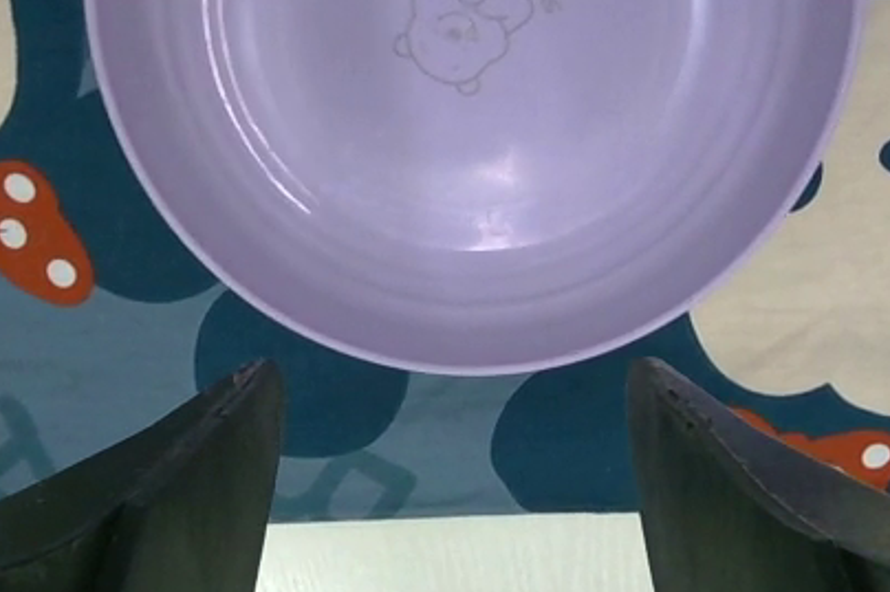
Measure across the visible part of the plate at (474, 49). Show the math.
True size ≈ 19.8 cm
Edge pixels: (93, 57), (853, 57)
Size in pixels = 853 - 93 = 760 px
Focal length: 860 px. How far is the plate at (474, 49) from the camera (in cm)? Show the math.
Depth = focal length · true size / size in pixels = 860 · 19.8 / 760 = 22.4 cm
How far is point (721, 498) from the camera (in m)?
0.096
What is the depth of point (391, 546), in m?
0.316
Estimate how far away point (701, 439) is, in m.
0.106
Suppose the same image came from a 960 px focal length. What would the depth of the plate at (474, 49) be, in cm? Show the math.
Depth = focal length · true size / size in pixels = 960 · 19.8 / 760 = 25.0 cm
